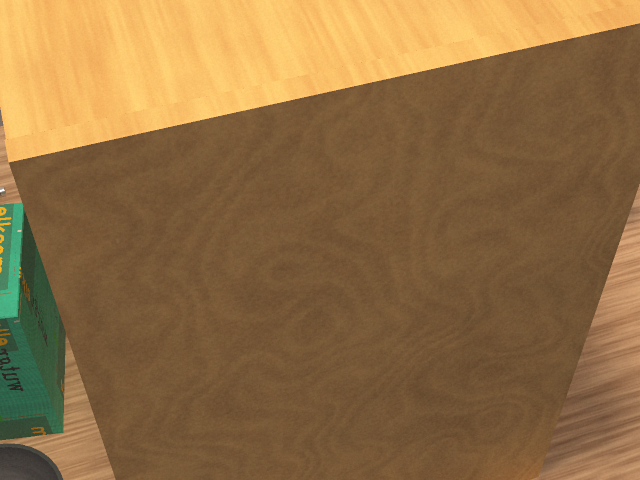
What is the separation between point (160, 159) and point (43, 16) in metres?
0.089

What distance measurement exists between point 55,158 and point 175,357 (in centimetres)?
15.0

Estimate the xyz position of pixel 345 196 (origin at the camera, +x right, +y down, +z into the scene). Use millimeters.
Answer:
(11, -19, 451)

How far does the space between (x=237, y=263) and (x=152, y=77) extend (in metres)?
0.098

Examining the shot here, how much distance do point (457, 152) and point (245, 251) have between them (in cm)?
10.4

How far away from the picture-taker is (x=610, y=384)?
81.0cm

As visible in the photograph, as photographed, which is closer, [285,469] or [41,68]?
[41,68]

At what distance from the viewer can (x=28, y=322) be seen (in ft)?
2.293

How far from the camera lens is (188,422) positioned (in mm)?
550

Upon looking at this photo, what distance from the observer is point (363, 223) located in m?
0.469

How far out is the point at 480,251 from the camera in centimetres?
51.6

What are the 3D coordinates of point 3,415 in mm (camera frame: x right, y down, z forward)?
(-233, 129, 754)

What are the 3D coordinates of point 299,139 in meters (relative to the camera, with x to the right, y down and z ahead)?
(-0.008, -0.041, 0.416)

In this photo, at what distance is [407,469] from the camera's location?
679mm

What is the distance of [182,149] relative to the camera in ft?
1.310

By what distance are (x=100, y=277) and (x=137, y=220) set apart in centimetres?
3.6

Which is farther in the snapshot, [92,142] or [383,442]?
[383,442]

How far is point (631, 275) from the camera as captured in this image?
0.880m

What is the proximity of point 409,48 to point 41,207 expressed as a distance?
16.0cm

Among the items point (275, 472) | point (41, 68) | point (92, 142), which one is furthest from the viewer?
point (275, 472)

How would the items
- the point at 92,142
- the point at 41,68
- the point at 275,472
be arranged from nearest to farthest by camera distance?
the point at 92,142
the point at 41,68
the point at 275,472

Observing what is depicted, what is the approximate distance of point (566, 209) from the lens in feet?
1.680
